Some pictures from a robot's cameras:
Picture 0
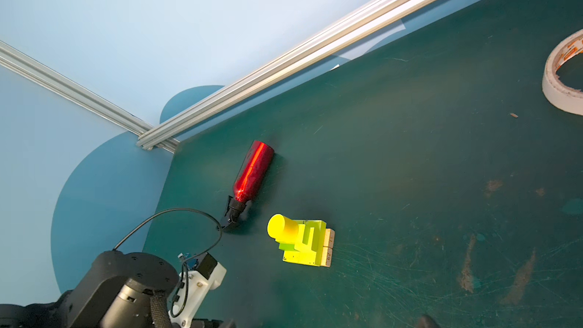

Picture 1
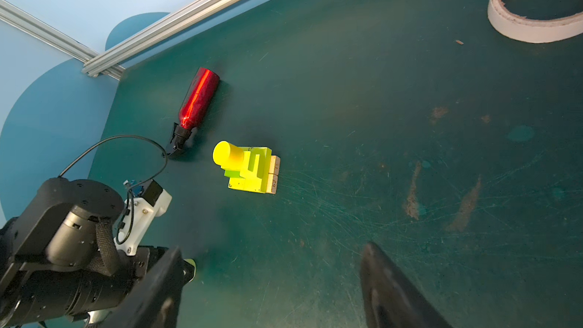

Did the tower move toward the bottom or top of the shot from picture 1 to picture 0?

bottom

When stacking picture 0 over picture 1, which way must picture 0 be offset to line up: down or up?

up

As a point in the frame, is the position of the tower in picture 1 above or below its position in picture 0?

above

